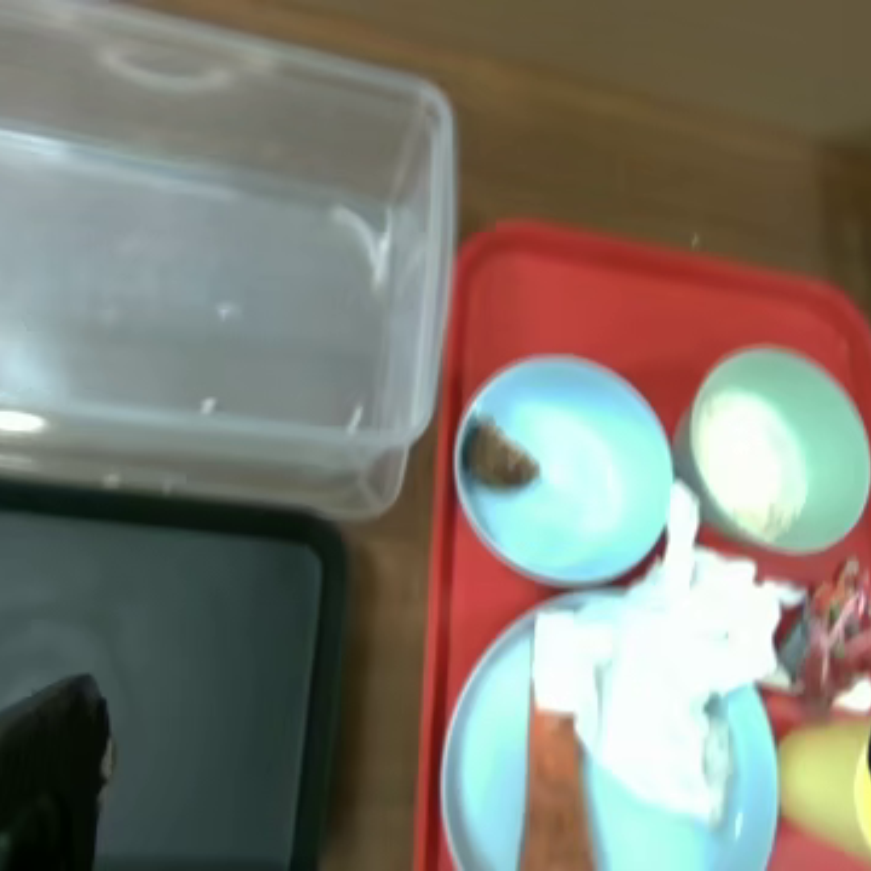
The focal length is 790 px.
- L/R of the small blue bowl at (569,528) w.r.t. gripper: Right
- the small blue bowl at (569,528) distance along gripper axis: 305 mm
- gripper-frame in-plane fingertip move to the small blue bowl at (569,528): Right 41 mm, down 169 mm
